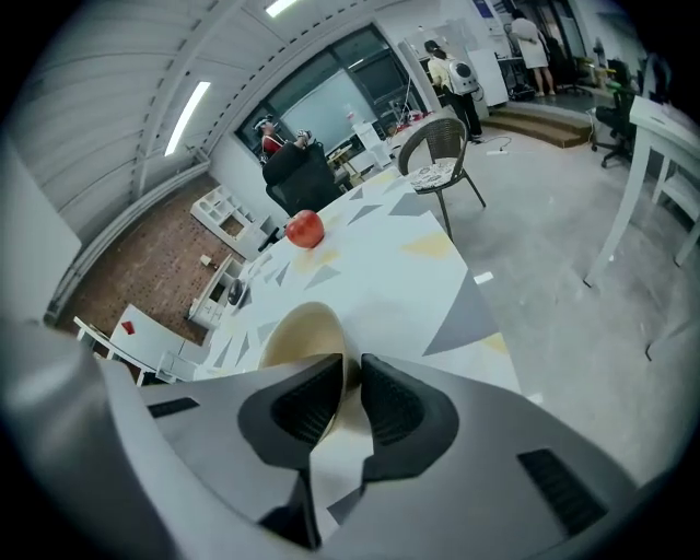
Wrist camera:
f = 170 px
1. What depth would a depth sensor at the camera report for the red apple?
12.2 inches
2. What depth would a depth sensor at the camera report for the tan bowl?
5.9 inches
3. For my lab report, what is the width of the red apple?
3.0 inches
